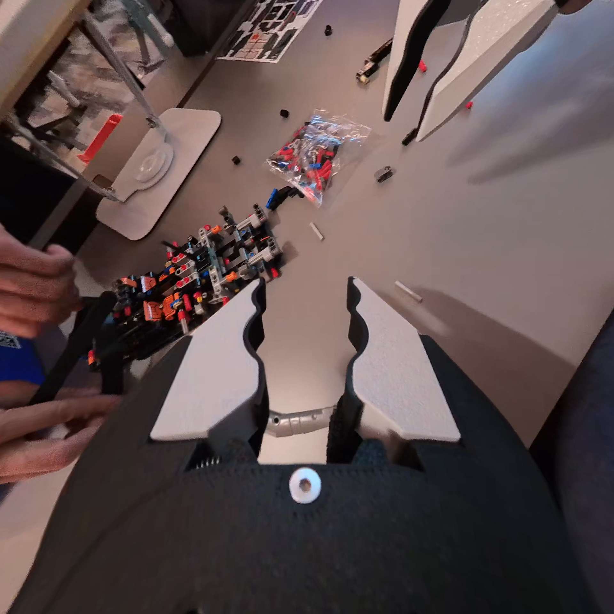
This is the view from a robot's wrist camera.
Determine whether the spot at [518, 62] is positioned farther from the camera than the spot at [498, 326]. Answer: yes
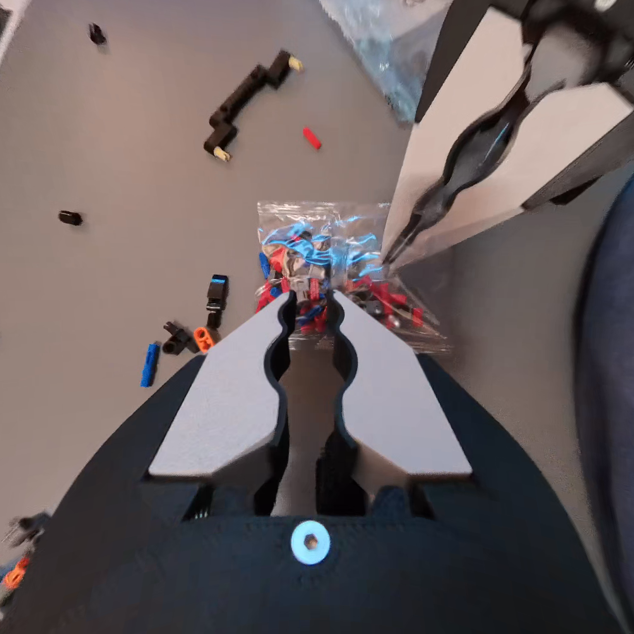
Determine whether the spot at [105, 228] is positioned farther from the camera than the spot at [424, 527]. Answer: yes
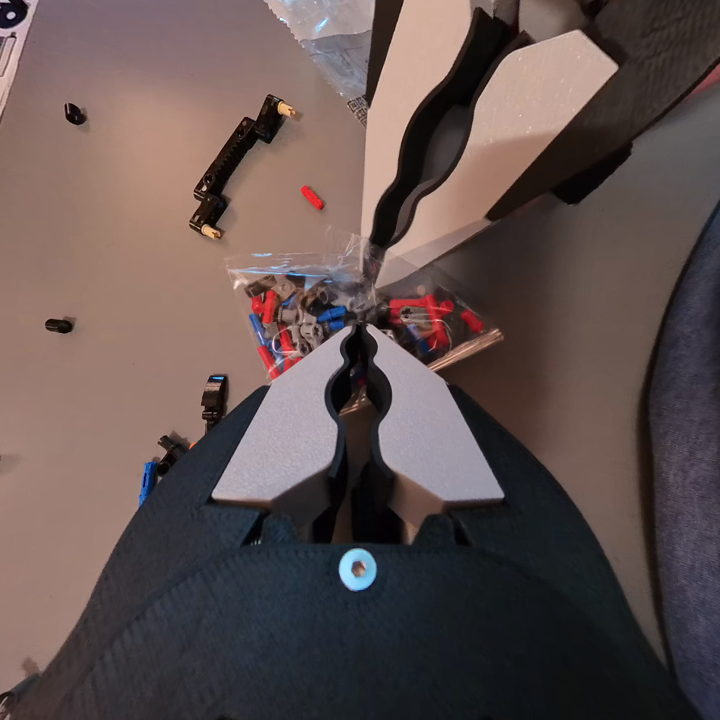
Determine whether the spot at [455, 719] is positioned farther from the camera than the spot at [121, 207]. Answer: no
